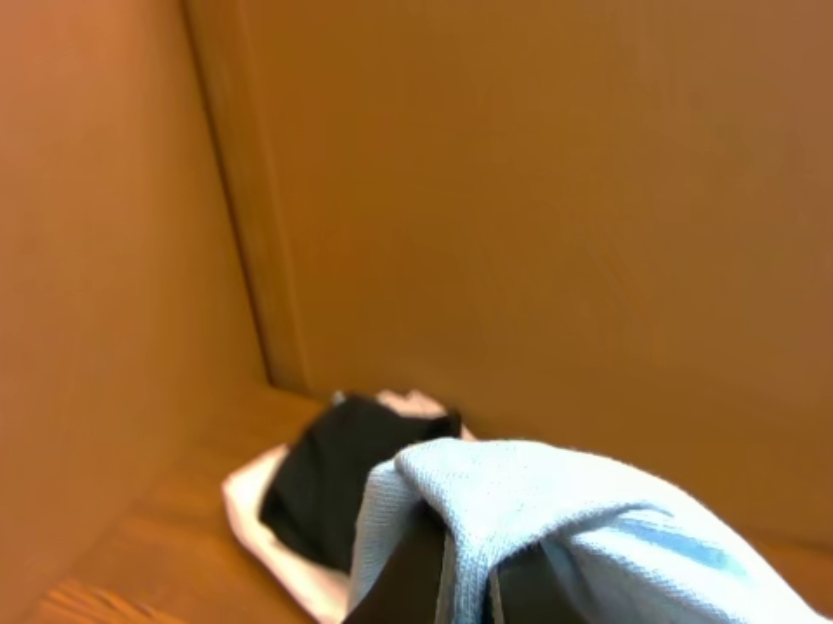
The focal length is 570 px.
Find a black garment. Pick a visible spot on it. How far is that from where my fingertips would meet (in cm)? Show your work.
Where the fingertips would meet: pixel (465, 512), depth ≈ 9.5 cm
Black garment: pixel (358, 434), depth ≈ 72.3 cm
Ahead = object depth − fingertip depth = 72.3 − 9.5 = 62.8 cm
Right of the fingertips ≈ -14.3 cm
Down from the fingertips ≈ 12.1 cm
Distance = √(ahead² + right² + down²) = √(62.8² + (-14.3)² + 12.1²) = 65.5 cm
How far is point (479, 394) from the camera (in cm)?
80.4
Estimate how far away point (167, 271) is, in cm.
69.2
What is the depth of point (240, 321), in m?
0.866
